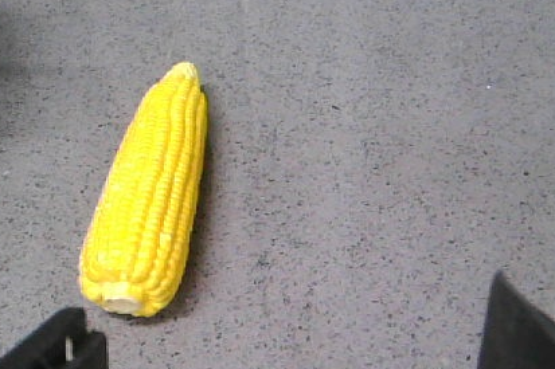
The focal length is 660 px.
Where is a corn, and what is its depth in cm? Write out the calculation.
Position in the image: (136, 244)
Edge pixels: (108, 177), (197, 199)
Apparent size = √((197 - 108)² + (199 - 177)²) = 92 px
Physical size ≈ 4.8 cm
Distance from the camera = focal length × physical size / apparent size = 660 × 4.8 / 92 = 34.4 cm
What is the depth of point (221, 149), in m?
0.423
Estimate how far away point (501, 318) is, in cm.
10.5
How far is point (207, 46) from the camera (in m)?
0.499
